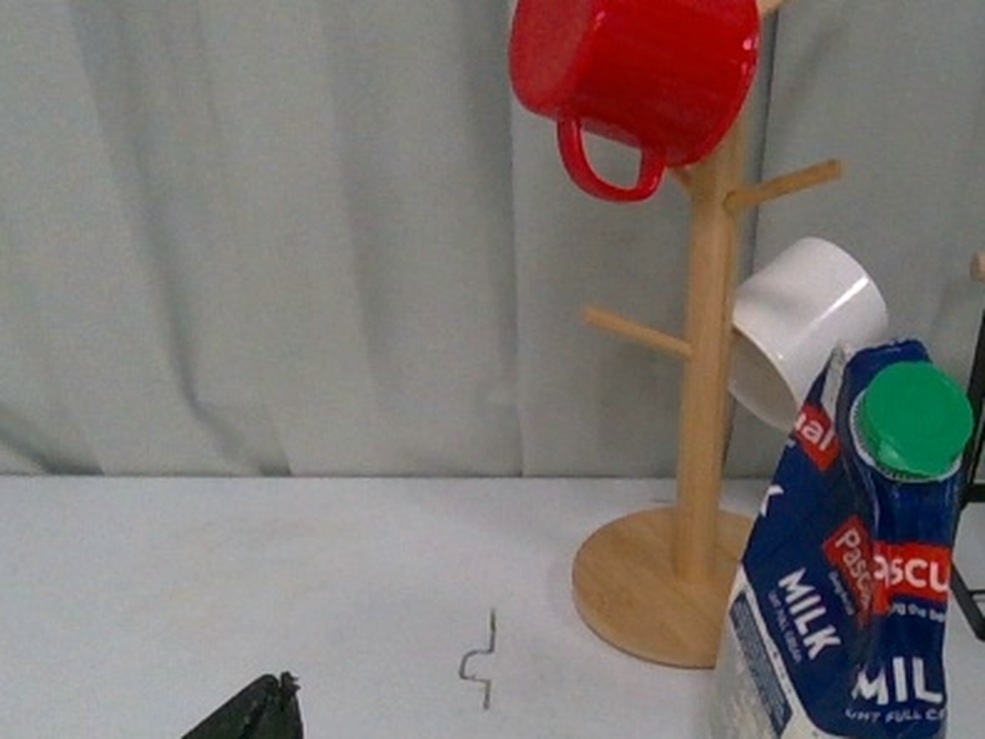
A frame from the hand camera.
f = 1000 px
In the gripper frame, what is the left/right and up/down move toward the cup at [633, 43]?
right 0.4cm; up 2.9cm
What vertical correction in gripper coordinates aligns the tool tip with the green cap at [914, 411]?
down 4.8cm
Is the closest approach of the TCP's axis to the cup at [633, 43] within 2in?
yep
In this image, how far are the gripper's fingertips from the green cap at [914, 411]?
18.3cm
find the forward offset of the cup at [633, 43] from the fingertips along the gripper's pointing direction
27.8cm
